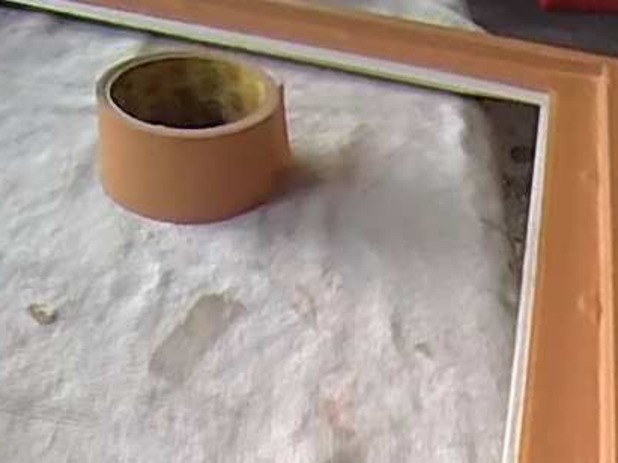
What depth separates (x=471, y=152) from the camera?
0.49 meters

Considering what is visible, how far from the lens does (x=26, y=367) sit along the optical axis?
0.34 meters

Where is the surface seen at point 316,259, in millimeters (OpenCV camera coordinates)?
(3, 13, 408)

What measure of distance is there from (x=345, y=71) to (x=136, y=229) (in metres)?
0.20

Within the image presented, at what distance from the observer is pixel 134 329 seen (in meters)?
0.36

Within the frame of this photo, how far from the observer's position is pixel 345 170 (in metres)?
0.47

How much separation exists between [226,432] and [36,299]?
4.25 inches

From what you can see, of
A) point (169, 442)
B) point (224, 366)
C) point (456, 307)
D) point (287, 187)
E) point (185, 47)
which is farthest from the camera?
point (185, 47)

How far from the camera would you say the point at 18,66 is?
0.54 m

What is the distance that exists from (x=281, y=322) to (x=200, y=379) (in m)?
0.05

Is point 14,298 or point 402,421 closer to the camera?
point 402,421

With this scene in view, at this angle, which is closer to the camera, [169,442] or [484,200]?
[169,442]

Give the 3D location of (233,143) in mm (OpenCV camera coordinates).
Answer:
(-35, -41, 404)

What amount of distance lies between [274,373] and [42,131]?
0.22 m

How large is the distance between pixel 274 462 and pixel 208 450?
2.4 cm

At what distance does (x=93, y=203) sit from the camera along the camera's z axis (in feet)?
1.40

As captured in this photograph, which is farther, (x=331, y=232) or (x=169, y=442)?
(x=331, y=232)

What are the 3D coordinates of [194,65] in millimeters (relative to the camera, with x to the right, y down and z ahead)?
(-61, -88, 461)

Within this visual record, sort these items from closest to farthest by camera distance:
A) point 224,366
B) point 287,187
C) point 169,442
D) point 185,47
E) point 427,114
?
point 169,442 → point 224,366 → point 287,187 → point 427,114 → point 185,47

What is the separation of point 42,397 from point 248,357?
0.08 meters

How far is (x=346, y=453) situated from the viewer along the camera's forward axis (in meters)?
0.32

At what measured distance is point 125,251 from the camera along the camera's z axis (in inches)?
15.80

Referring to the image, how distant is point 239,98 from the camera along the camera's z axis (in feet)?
1.52
